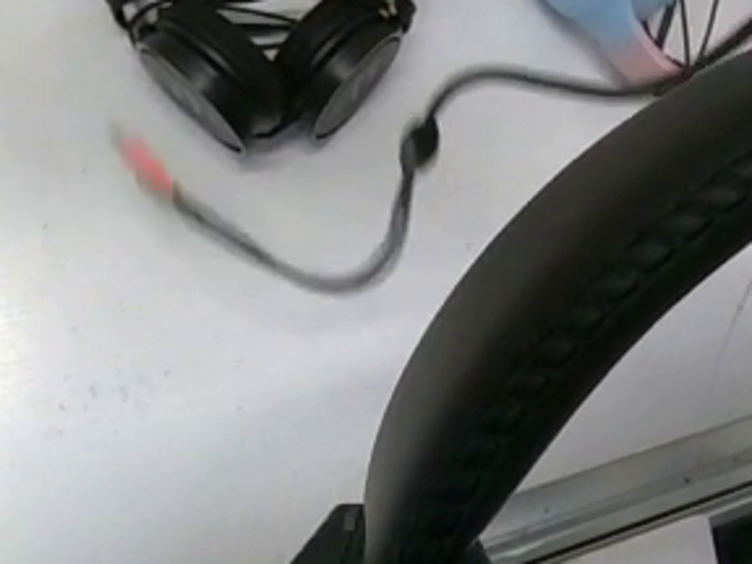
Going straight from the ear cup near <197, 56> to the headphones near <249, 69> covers 22 millimeters.
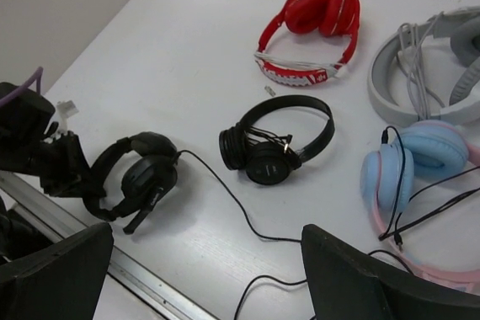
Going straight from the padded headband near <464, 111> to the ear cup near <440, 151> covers 84 millimeters.
